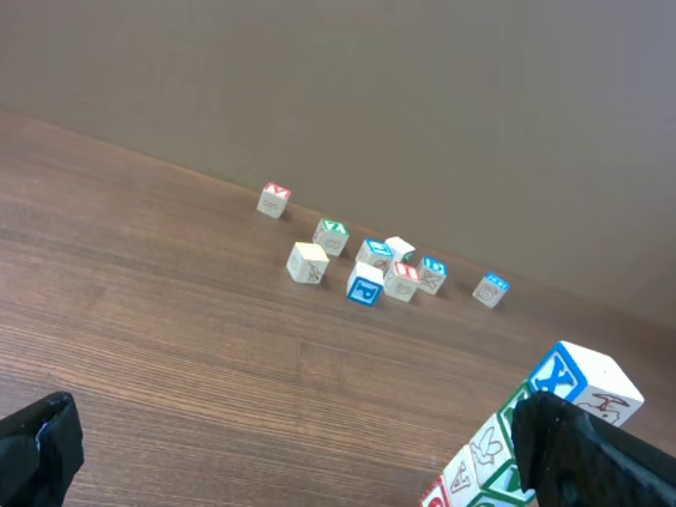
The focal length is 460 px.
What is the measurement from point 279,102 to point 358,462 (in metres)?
0.43

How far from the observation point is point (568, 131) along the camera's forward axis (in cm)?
61.7

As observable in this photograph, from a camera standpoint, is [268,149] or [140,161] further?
[268,149]

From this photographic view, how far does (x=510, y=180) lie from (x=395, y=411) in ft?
1.35

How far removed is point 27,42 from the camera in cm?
50.8

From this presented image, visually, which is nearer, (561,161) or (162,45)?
(162,45)

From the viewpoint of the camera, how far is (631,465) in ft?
0.23

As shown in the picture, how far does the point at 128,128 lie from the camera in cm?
56.8

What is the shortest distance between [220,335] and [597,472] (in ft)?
1.01

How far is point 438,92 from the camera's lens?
577 mm

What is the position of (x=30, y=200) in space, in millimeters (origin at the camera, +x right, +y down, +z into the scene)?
(-283, -49, 399)

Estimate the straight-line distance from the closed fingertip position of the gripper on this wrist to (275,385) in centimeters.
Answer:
24.9

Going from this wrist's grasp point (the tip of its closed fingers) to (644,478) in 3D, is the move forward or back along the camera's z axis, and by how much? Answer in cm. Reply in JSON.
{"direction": "back", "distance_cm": 2.8}

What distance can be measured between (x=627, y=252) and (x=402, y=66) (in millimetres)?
459

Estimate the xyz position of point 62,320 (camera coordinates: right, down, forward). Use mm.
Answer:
(-190, 46, 301)

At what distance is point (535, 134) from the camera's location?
0.61 meters

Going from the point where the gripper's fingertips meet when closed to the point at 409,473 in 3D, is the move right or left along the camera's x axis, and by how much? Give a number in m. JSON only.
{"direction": "right", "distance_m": 0.055}

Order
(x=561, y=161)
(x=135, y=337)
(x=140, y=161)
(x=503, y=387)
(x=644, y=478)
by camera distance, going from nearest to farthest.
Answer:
(x=644, y=478)
(x=135, y=337)
(x=503, y=387)
(x=140, y=161)
(x=561, y=161)

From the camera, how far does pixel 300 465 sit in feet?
0.94

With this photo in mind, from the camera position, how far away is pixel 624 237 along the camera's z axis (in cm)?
71.1

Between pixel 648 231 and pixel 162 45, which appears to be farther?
pixel 648 231

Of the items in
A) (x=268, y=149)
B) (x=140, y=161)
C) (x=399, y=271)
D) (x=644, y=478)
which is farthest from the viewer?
(x=268, y=149)

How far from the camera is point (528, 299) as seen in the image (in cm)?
67.4

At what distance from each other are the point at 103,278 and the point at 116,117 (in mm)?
298

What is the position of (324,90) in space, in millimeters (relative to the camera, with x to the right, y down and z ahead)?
(-18, -201, 564)

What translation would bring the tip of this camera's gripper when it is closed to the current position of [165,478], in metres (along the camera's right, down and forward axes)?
(-0.087, 0.089, 0.148)

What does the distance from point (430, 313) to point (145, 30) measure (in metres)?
0.46
